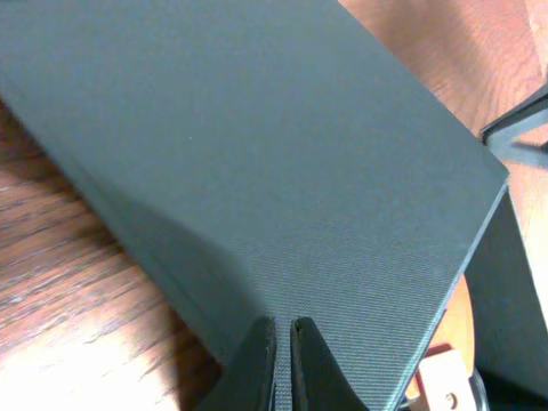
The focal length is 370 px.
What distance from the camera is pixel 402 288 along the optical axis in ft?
0.443

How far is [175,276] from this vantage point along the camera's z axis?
0.108m

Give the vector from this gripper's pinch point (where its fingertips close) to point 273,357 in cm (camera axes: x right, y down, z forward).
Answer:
(-0.2, -0.3, -1.9)

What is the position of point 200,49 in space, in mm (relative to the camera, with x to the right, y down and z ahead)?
(-31, -65, 156)

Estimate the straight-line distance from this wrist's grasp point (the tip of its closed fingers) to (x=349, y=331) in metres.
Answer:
0.032

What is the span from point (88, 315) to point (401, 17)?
0.338 meters

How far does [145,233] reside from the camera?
11.2 cm

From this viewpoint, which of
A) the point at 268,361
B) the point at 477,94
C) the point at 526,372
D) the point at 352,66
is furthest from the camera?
the point at 477,94

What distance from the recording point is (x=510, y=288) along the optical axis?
23.9 cm

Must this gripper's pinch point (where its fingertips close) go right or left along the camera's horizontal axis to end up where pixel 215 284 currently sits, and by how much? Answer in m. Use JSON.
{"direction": "left", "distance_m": 0.020}

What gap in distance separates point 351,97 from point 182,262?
0.402 ft

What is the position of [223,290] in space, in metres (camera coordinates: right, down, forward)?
(-0.015, 0.025, 0.110)

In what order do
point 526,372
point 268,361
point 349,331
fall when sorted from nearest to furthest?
point 268,361
point 349,331
point 526,372

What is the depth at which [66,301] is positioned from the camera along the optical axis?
0.427 ft

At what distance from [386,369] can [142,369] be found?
9.1 centimetres

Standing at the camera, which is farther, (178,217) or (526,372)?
(526,372)

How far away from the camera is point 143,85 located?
138mm

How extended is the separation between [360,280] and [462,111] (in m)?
0.348

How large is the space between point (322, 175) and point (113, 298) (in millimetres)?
93

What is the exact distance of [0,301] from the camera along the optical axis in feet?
0.389

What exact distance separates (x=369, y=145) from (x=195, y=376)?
128 millimetres

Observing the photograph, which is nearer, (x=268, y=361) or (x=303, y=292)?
(x=268, y=361)

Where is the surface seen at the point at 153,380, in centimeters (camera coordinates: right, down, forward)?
(-4.7, 6.9, 14.6)

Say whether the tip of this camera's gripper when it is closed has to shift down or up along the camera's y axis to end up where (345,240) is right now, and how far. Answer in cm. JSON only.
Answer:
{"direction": "up", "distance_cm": 2.1}

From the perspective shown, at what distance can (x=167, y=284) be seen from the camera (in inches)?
4.18

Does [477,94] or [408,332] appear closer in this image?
[408,332]

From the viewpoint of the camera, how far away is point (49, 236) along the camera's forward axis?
0.130m
